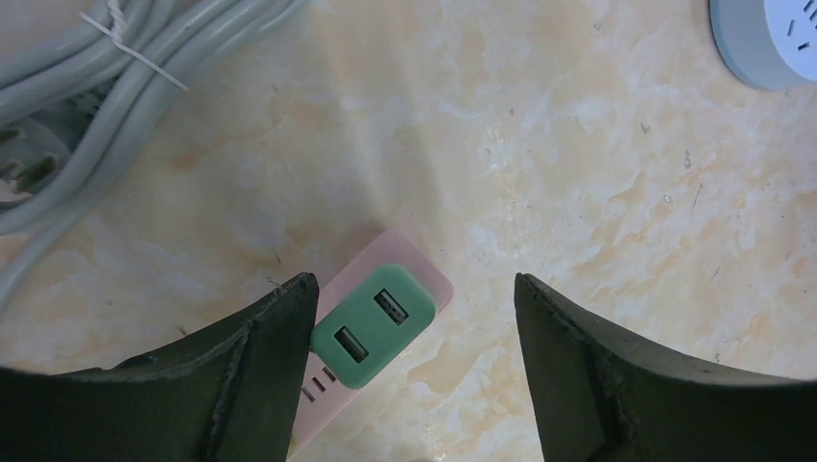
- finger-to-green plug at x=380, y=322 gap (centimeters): 2.1
